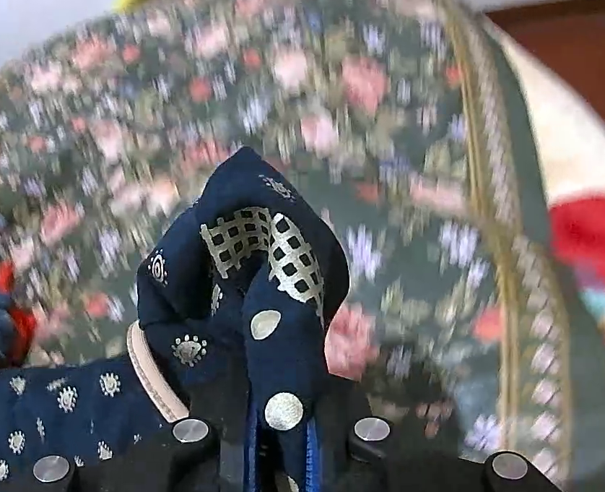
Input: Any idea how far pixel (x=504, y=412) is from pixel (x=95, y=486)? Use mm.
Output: ~198 millimetres
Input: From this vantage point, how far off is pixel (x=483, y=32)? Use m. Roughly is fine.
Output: ~0.43 metres
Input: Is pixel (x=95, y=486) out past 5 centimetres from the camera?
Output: yes
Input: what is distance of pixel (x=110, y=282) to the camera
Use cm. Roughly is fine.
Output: ~30 centimetres
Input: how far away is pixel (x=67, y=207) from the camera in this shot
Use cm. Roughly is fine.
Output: ~50 centimetres
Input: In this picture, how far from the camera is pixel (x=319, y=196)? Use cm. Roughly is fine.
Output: ~30 centimetres
